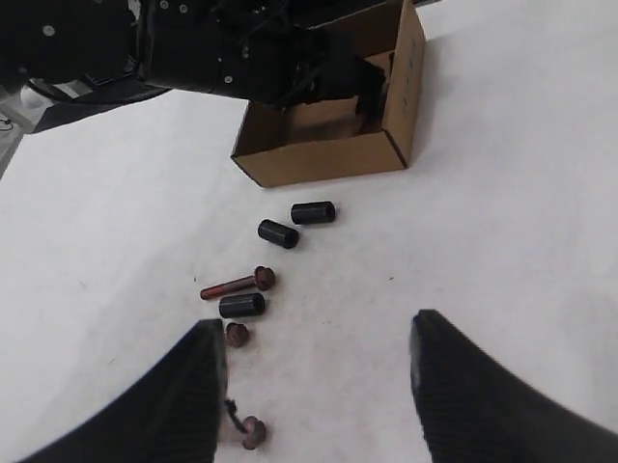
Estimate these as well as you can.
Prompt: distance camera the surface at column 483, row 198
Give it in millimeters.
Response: 346 mm

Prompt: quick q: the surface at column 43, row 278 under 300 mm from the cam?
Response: No

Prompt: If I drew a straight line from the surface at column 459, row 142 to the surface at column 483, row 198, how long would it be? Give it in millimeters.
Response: 59 mm

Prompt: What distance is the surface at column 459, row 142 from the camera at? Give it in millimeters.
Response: 383 mm

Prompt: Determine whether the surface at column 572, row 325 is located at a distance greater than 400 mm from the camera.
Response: No

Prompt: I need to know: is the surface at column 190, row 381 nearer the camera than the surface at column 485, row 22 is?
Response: Yes

